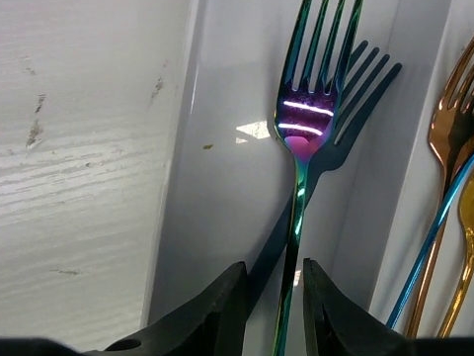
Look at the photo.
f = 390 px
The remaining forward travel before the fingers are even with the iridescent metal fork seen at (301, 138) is 0.033 m.
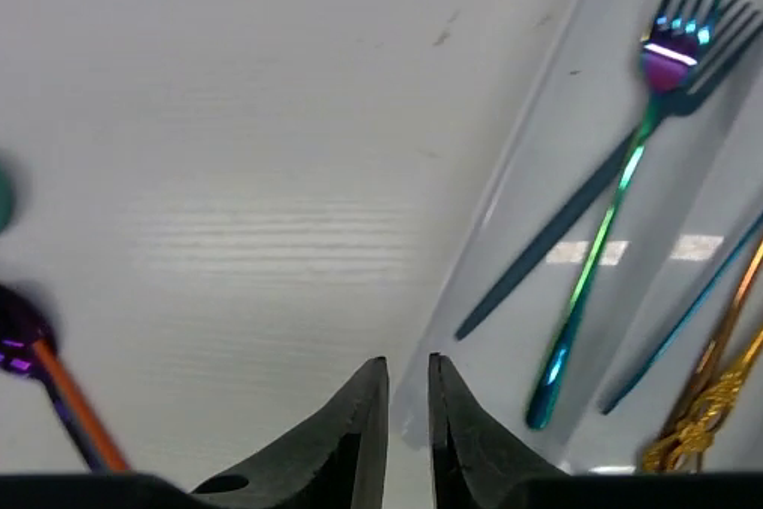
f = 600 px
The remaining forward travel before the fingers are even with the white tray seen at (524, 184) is 0.120 m.
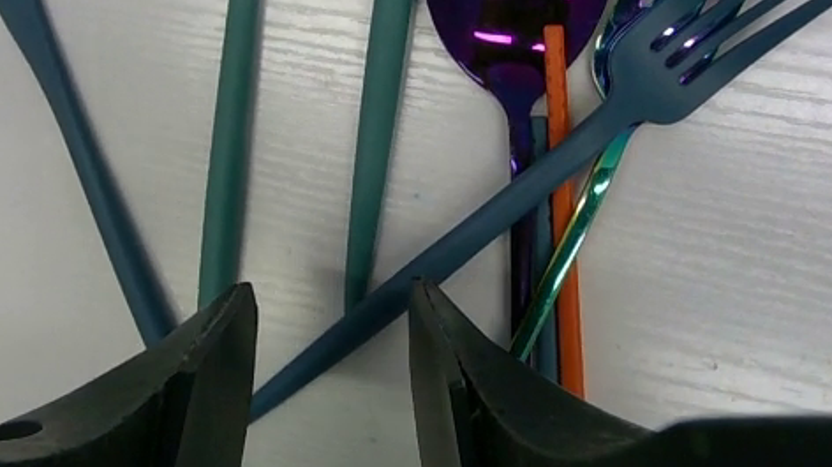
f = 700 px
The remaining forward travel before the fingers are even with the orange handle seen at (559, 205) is 0.020 m.
